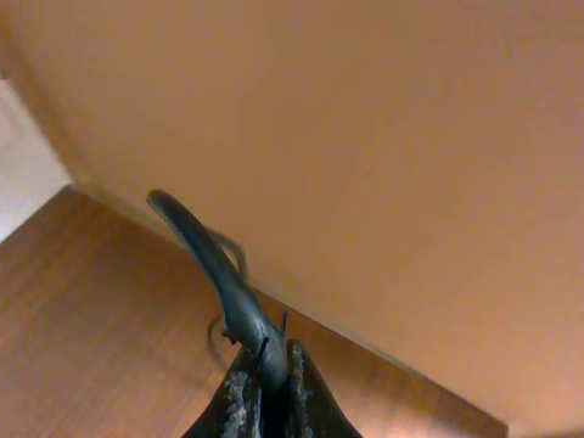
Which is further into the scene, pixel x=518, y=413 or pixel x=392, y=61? pixel x=518, y=413
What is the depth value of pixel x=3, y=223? 24.7 inches
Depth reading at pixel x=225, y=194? 18.2 inches
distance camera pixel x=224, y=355 22.0 inches
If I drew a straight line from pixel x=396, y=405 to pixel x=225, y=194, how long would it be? 14.3 inches
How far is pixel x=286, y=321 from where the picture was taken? 23.3 inches
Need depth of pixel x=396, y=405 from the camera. 21.1 inches
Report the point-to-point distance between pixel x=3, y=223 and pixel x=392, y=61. 26.3 inches
